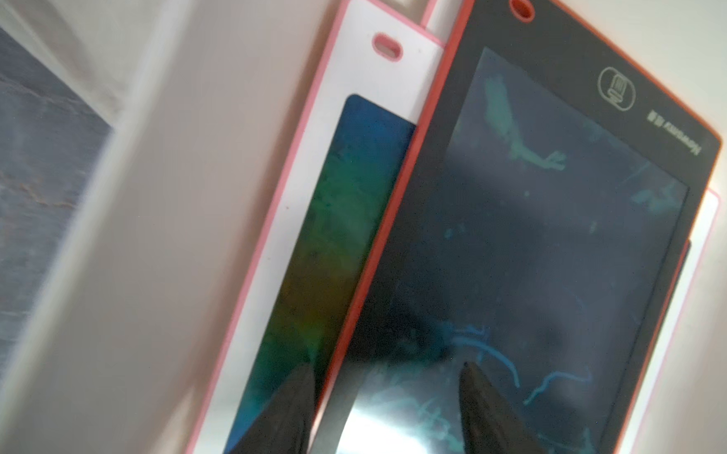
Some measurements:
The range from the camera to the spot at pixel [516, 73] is 0.097 m.
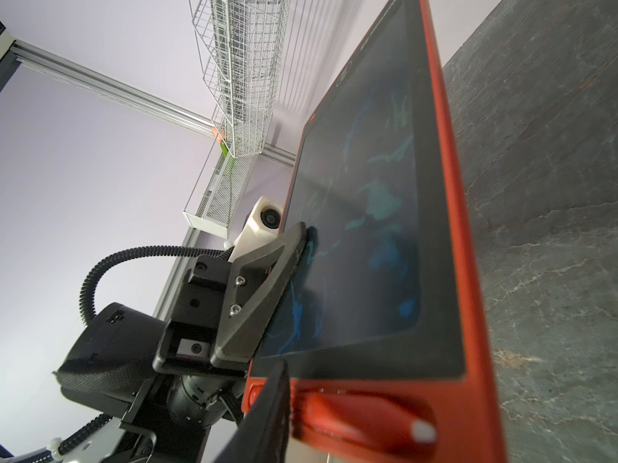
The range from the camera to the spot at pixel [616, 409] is 0.127 m.
